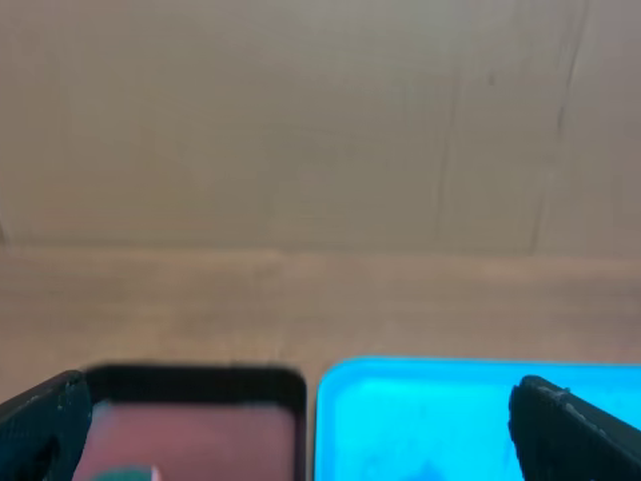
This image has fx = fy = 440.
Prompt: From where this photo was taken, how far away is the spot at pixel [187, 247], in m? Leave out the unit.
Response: 0.649

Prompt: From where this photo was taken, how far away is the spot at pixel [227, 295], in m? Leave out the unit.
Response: 0.526

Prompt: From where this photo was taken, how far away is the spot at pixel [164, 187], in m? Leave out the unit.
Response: 0.626

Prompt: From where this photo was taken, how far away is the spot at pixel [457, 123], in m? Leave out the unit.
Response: 0.588

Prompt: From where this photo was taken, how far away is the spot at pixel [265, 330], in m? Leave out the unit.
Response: 0.464

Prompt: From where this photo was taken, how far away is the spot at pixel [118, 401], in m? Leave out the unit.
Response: 0.352

